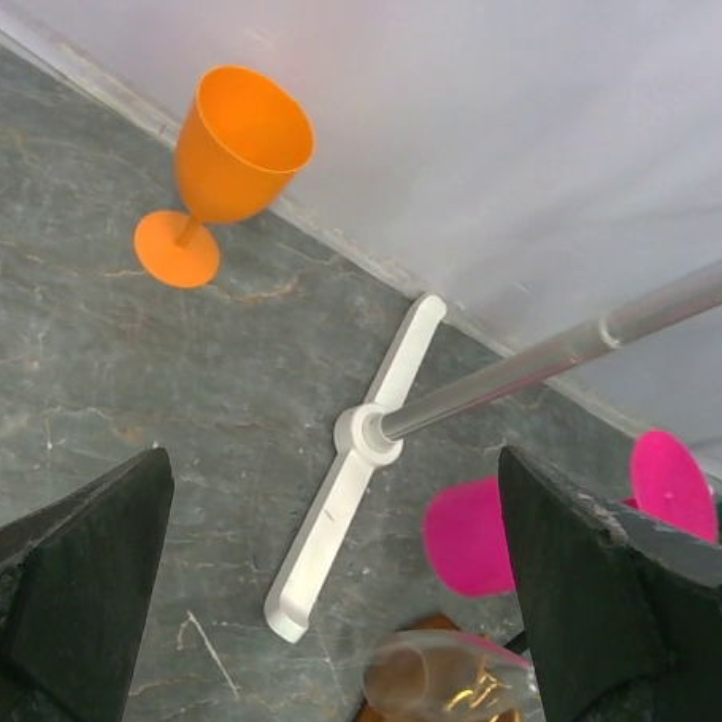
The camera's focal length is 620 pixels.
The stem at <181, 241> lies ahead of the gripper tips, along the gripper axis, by 34.3 cm.
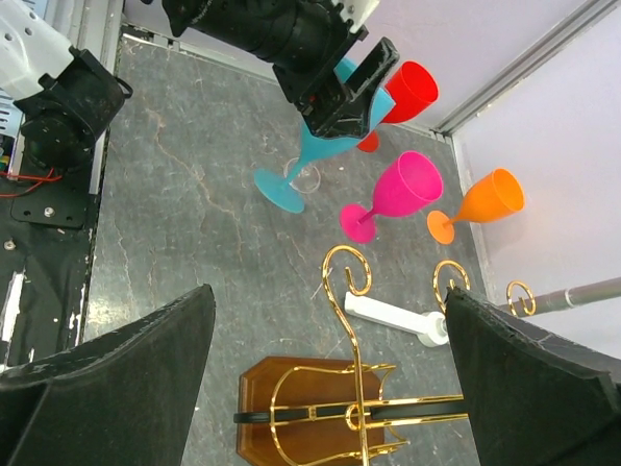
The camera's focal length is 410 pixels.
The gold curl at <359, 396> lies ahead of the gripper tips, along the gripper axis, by 2.0 cm.
